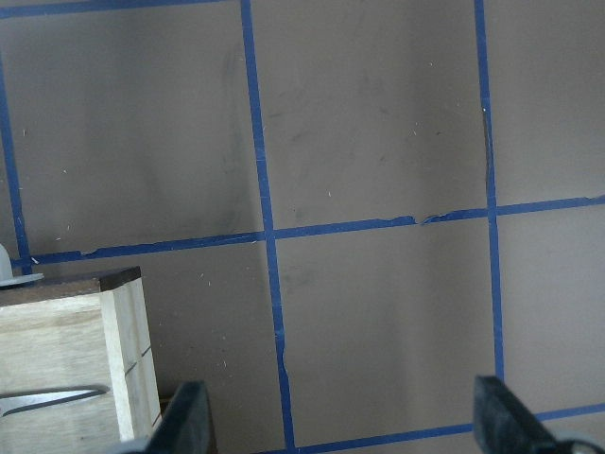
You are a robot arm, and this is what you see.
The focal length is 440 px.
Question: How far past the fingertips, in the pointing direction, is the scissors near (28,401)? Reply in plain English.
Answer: Along the gripper's pointing direction, the scissors near (28,401) lies ahead of the fingertips by 0.159 metres.

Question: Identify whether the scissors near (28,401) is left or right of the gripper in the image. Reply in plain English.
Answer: The scissors near (28,401) lies to the gripper's left.

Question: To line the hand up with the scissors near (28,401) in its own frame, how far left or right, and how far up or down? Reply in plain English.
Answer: In the end effector's frame, pointing the fingers straight at the scissors near (28,401) calls for a shift of 0.222 metres to the left and 0.090 metres down.

